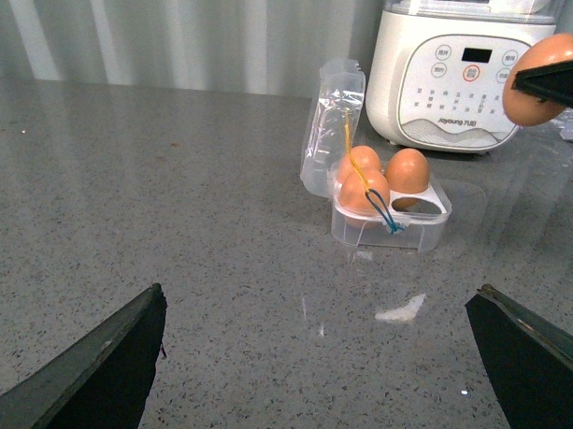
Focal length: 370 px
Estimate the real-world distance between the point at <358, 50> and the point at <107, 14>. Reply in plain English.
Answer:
The distance of the point at <358, 50> from the point at <107, 14> is about 47.2 centimeters.
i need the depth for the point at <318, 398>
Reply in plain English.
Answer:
The z-distance from the camera to the point at <318, 398> is 20.4 centimeters.
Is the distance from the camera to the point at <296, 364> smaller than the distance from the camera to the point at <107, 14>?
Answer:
yes
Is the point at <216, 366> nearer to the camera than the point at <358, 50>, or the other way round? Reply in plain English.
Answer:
Comparing the point at <358, 50> and the point at <216, 366>, the smaller distance from the camera belongs to the point at <216, 366>.
